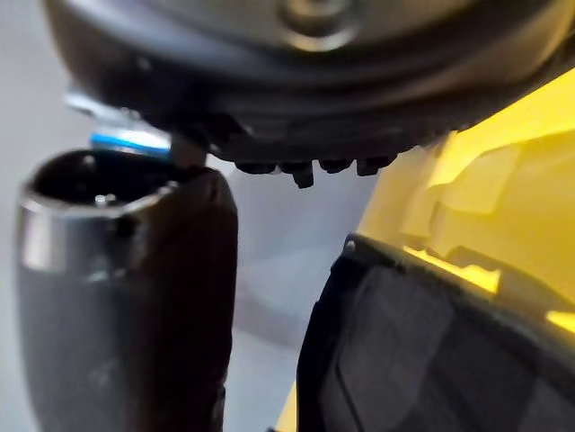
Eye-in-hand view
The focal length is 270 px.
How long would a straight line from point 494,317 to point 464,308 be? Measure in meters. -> 0.009
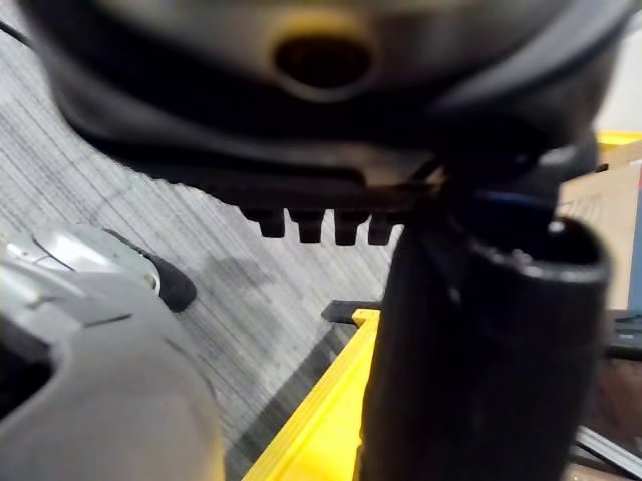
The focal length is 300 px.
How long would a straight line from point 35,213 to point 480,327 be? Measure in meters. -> 0.692
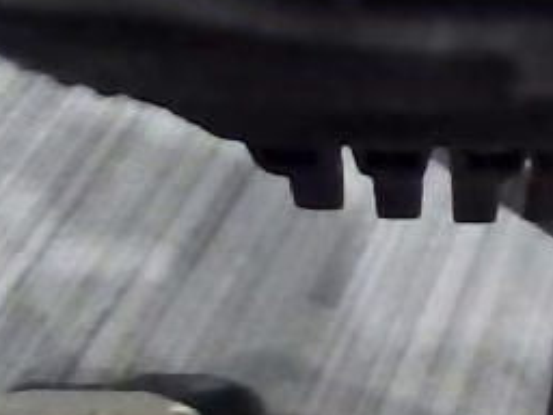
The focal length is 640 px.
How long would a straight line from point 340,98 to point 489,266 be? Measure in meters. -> 0.675
